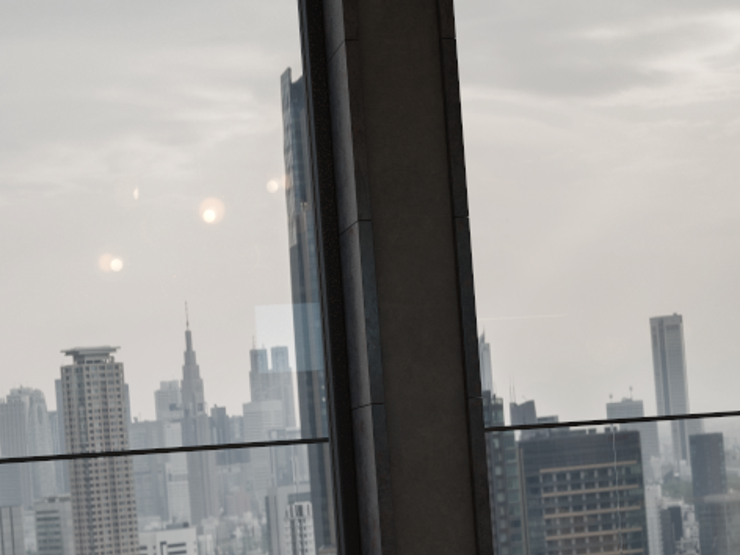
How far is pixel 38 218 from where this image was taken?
15.2 feet

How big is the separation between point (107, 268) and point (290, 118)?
83cm

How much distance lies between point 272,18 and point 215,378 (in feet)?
4.17

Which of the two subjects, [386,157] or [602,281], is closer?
[386,157]

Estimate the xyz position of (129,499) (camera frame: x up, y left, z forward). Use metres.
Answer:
(-0.74, 0.81, 4.56)

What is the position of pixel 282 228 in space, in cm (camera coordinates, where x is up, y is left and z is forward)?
(17, 30, 485)

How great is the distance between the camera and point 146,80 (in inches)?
189

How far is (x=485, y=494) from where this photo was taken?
4581 millimetres

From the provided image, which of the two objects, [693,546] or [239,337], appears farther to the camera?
[693,546]

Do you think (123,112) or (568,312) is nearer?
(123,112)

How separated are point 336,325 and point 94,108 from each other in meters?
1.10

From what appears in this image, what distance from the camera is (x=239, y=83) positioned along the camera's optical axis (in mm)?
4895

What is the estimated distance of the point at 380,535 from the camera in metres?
4.47

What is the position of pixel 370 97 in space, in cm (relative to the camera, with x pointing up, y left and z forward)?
(58, 0, 473)

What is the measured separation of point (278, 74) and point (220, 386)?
111 cm

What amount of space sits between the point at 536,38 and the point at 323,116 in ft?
2.82

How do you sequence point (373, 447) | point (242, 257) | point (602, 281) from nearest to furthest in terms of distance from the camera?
point (373, 447), point (242, 257), point (602, 281)

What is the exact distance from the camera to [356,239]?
464 centimetres

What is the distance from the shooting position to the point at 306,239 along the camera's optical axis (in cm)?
487

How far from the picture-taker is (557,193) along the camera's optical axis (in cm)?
514

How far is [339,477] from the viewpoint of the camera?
4.72 m

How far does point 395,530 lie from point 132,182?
148cm

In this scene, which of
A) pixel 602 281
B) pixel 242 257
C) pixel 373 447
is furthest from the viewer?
pixel 602 281
